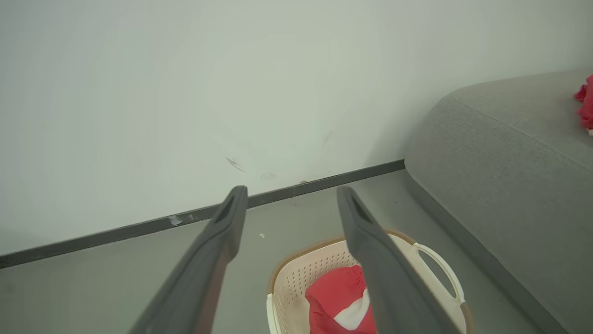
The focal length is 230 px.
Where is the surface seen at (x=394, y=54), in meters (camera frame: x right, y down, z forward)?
(0.232, -0.251, 0.524)

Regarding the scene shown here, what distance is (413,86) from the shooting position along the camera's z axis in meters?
0.596

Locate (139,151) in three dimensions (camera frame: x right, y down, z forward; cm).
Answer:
(-33.6, -2.3, 48.4)

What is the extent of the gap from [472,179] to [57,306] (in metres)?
0.914

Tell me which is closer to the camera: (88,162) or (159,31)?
(159,31)

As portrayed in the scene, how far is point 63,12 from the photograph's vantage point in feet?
1.037

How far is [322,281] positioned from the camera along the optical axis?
41.7 cm

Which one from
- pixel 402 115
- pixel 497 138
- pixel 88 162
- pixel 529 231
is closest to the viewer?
pixel 529 231

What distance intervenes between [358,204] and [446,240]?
63.9cm

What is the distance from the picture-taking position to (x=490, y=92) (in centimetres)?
46.1

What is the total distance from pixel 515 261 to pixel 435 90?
449 mm

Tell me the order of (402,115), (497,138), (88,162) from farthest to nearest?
(402,115) → (88,162) → (497,138)

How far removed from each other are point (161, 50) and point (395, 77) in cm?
51.6

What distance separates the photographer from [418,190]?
60.5cm

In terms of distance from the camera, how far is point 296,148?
0.607m

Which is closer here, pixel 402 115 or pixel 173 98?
pixel 173 98

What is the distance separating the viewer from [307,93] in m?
0.520

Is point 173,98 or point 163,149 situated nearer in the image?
point 173,98

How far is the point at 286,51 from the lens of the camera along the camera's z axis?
45.0 centimetres

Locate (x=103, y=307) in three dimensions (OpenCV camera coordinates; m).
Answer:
(-0.411, 0.311, 0.463)

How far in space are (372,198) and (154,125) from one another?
0.605 metres

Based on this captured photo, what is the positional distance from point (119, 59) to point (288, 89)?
0.312m

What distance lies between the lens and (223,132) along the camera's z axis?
518 millimetres
